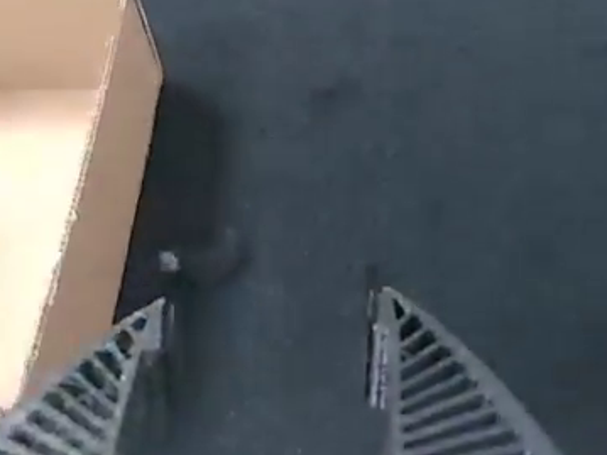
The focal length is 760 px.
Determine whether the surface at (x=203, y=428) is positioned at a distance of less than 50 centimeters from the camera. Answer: yes
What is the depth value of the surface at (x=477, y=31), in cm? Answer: 30.6 centimeters
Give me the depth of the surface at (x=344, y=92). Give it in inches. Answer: 11.7 inches
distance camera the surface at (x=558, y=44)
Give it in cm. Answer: 29.8 centimeters
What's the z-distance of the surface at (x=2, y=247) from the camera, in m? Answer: 0.272 meters
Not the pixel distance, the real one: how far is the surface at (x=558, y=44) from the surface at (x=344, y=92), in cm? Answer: 8.4 centimeters
